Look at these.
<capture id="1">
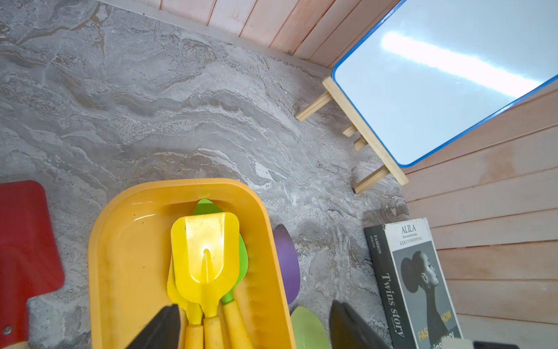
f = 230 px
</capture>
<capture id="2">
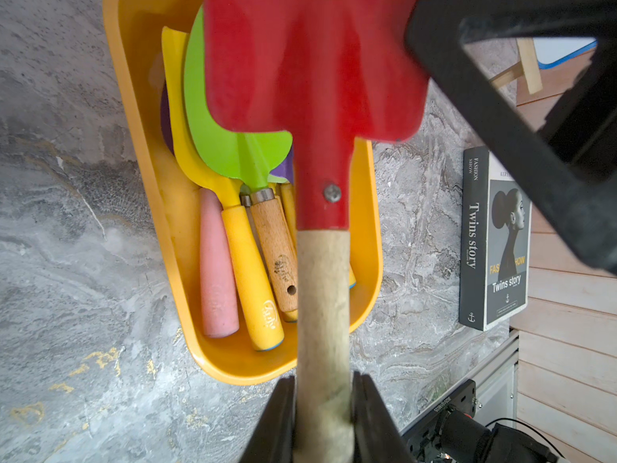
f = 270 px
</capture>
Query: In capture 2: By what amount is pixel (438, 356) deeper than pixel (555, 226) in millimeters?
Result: about 346 mm
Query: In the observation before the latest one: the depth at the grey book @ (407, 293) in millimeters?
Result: about 412 mm
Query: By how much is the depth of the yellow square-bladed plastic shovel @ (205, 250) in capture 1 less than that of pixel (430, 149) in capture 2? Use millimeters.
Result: 132 mm
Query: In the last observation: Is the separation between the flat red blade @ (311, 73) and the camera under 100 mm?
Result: yep
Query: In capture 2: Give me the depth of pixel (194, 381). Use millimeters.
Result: about 219 mm
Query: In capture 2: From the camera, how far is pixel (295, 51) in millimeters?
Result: about 63 mm
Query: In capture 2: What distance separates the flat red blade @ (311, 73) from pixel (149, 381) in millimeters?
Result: about 230 mm
